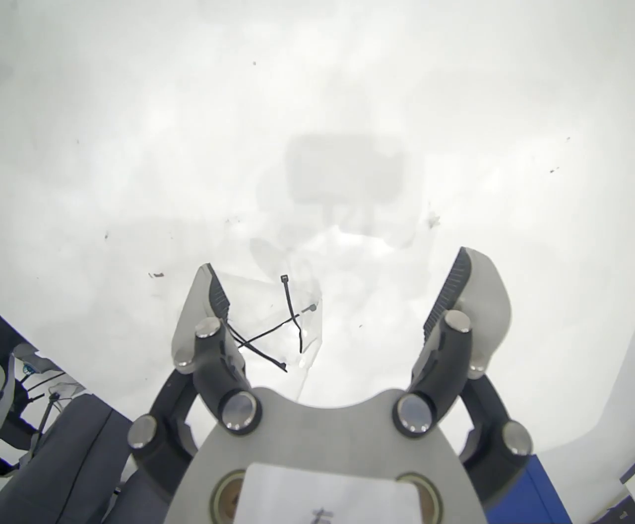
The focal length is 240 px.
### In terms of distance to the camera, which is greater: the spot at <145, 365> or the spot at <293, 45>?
the spot at <145, 365>

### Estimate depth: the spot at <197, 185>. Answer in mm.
about 144mm

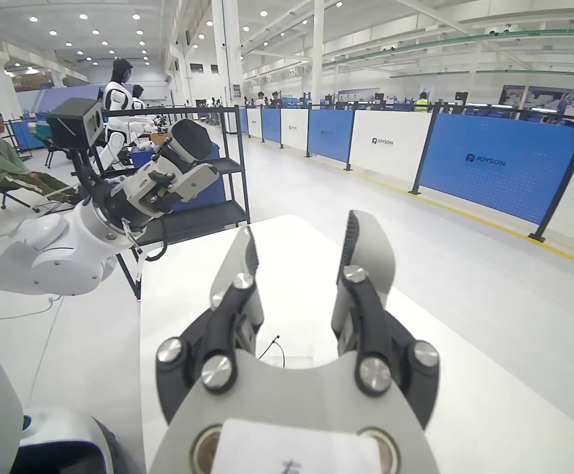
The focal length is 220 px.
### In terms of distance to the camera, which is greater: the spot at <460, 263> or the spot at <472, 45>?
the spot at <472, 45>

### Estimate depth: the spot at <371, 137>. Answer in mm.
about 3534mm

